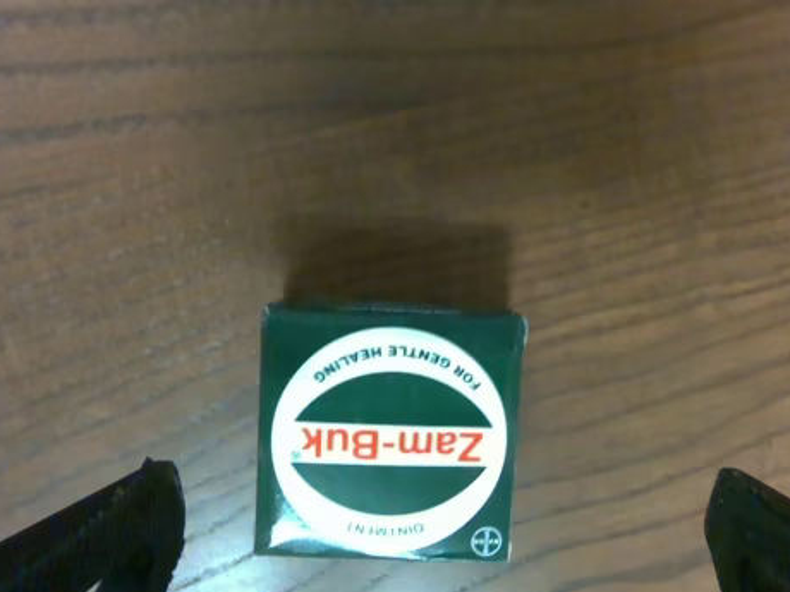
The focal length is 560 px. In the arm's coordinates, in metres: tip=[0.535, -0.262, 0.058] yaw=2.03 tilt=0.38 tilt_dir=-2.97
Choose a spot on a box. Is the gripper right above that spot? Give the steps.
Box: at (392, 434)
Where the gripper would land: (425, 443)
Error right in the image ≈ -0.008 m
Error up in the image ≈ 0.003 m
Image right, in the arm's axes = (cos(yaw), sin(yaw)) = (cos(2.03), sin(2.03)) = (-0.443, 0.896)
Image up, in the arm's axes = (-sin(yaw), cos(yaw)) = (-0.896, -0.443)
Move = error right × image right + error up × image up = -0.008 × (-0.443, 0.896) + 0.003 × (-0.896, -0.443) = (0.001, -0.008) m
New position = tip + move = (0.535, -0.262) + (0.001, -0.008) = (0.536, -0.270) m
Distance to move = √(0.001² + (-0.008)²) = 0.008 m
Lined up (within 0.02 m)? 0.008 < 0.02, so yes
